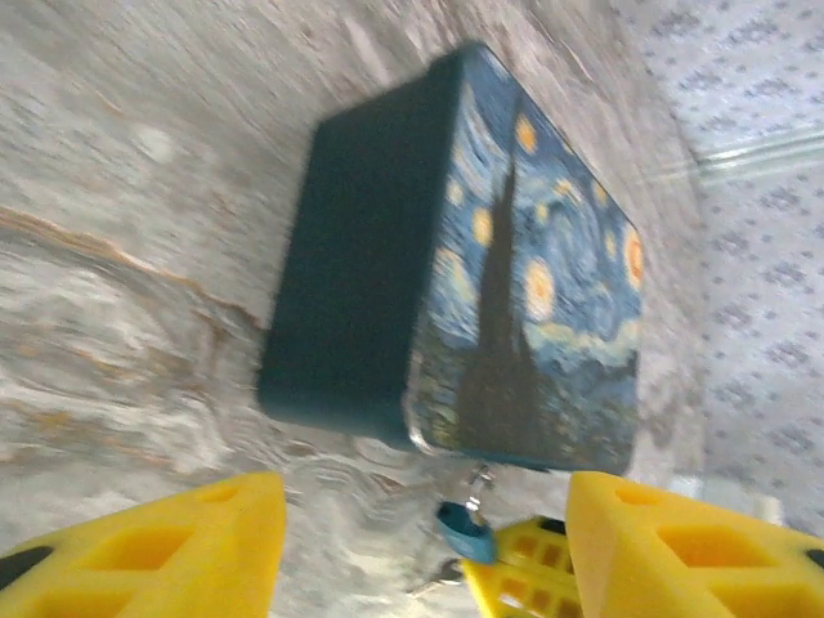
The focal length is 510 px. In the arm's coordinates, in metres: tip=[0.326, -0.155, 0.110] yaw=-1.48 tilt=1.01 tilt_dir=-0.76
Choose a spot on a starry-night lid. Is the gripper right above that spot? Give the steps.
Starry-night lid: at (524, 361)
Going straight down, the gripper lands at: (182, 452)
Error right in the picture ≈ 0.078 m
Error up in the picture ≈ 0.029 m
Picture right, in the arm's axes = (cos(yaw), sin(yaw)) = (cos(-1.48), sin(-1.48)) = (0.091, -0.996)
Picture up, in the arm's axes = (-sin(yaw), cos(yaw)) = (0.996, 0.091)
Move = error right × picture right + error up × picture up = 0.078 × (0.091, -0.996) + 0.029 × (0.996, 0.091) = (0.036, -0.075) m
Goal = tip + move = (0.326, -0.155) + (0.036, -0.075) = (0.362, -0.230) m
Length of the move = √(0.036² + (-0.075)²) = 0.083 m
Lined up (within 0.02 m)? 0.083 ≥ 0.02, so no
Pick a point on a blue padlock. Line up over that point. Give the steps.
Blue padlock: at (468, 533)
Going straight down, the gripper lands at: (182, 452)
Error right in the picture ≈ 0.108 m
Error up in the picture ≈ -0.041 m
Picture right, in the arm's axes = (cos(yaw), sin(yaw)) = (cos(-1.48), sin(-1.48)) = (0.091, -0.996)
Picture up, in the arm's axes = (-sin(yaw), cos(yaw)) = (0.996, 0.091)
Move = error right × picture right + error up × picture up = 0.108 × (0.091, -0.996) + (-0.041) × (0.996, 0.091) = (-0.031, -0.111) m
Goal = tip + move = (0.326, -0.155) + (-0.031, -0.111) = (0.295, -0.266) m
Length of the move = √((-0.031)² + (-0.111)²) = 0.115 m
Lined up to begin with (within 0.02 m)? 0.115 ≥ 0.02, so no
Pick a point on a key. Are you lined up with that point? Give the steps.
Key: at (447, 576)
Going straight down, the gripper lands at: (182, 452)
Error right in the picture ≈ 0.139 m
Error up in the picture ≈ -0.074 m
Picture right, in the arm's axes = (cos(yaw), sin(yaw)) = (cos(-1.48), sin(-1.48)) = (0.091, -0.996)
Picture up, in the arm's axes = (-sin(yaw), cos(yaw)) = (0.996, 0.091)
Move = error right × picture right + error up × picture up = 0.139 × (0.091, -0.996) + (-0.074) × (0.996, 0.091) = (-0.061, -0.145) m
Goal = tip + move = (0.326, -0.155) + (-0.061, -0.145) = (0.265, -0.300) m
Length of the move = √((-0.061)² + (-0.145)²) = 0.157 m
Lined up (within 0.02 m)? 0.157 ≥ 0.02, so no
